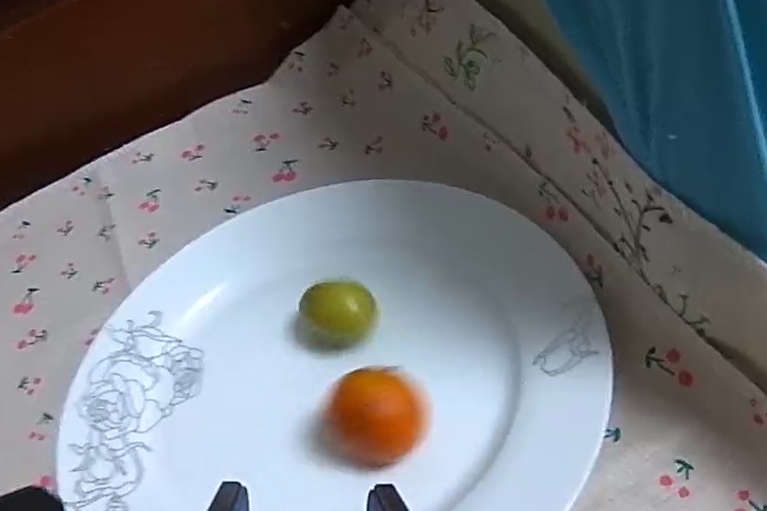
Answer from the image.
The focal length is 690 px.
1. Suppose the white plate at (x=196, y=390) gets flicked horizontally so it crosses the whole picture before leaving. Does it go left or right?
right
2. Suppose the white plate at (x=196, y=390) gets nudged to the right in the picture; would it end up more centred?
yes
